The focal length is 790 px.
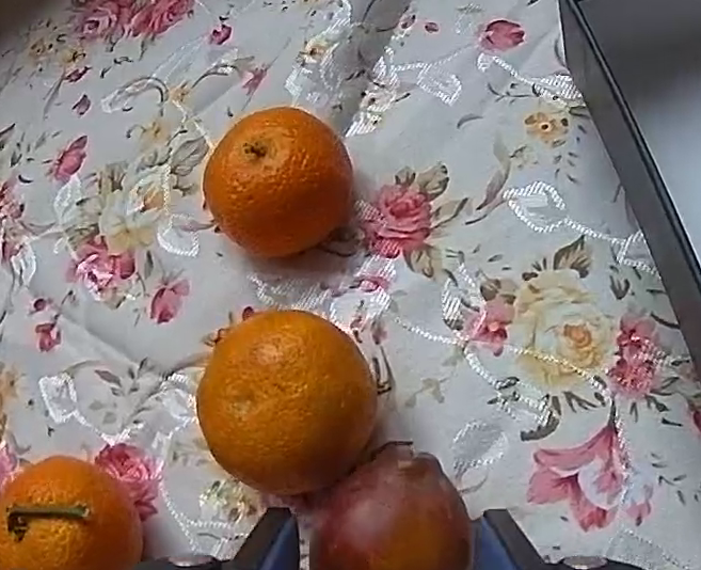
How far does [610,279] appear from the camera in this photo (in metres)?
0.195

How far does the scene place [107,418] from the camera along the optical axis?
21.9 centimetres

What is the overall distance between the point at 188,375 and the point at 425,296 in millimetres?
69

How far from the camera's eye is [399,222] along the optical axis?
0.219 meters

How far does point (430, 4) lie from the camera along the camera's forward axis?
0.820ft

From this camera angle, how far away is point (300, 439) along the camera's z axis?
0.169m

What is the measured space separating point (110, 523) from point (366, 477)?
66mm

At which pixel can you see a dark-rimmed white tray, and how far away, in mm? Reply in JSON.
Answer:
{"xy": [626, 146], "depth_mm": 176}

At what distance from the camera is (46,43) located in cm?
29.8

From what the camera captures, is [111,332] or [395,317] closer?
[395,317]

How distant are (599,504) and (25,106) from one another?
246mm

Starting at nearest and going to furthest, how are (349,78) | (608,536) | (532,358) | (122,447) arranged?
(608,536), (532,358), (122,447), (349,78)

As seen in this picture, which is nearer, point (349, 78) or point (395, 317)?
point (395, 317)

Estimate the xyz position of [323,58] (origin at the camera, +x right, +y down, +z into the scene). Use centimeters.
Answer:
(-0.9, -7.0, 23.9)

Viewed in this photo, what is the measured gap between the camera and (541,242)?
0.668ft

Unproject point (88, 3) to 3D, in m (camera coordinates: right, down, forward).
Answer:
(-0.108, -0.116, 0.301)

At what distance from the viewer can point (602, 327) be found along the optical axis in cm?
19.1

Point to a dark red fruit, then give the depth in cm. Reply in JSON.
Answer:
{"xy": [388, 536], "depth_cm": 15.5}
